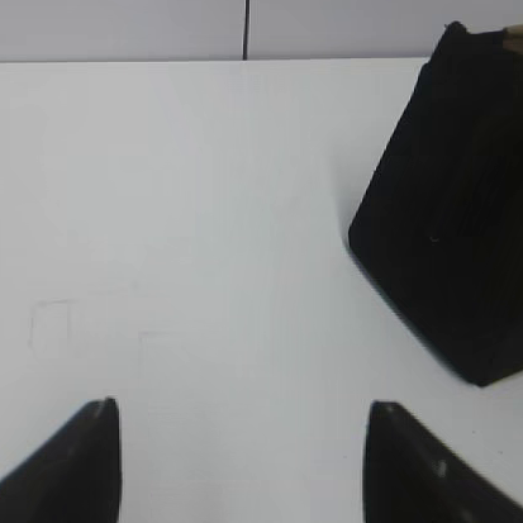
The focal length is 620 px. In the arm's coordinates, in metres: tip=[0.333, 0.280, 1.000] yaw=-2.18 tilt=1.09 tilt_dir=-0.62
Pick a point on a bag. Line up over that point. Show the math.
Bag: pixel (495, 209)
Spot straight below the gripper: below the picture
Error right in the picture ≈ 0.137 m
Error up in the picture ≈ 0.192 m
Picture right, in the arm's axes = (cos(yaw), sin(yaw)) = (cos(-2.18), sin(-2.18)) = (-0.572, -0.820)
Picture up, in the arm's axes = (-sin(yaw), cos(yaw)) = (0.820, -0.572)
Move = error right × picture right + error up × picture up = 0.137 × (-0.572, -0.820) + 0.192 × (0.820, -0.572) = (0.079, -0.222) m
Goal = tip + move = (0.333, 0.280) + (0.079, -0.222) = (0.412, 0.058) m
Length of the move = √(0.079² + (-0.222)²) = 0.236 m
Lined up already (within 0.02 m)? 0.236 ≥ 0.02, so no
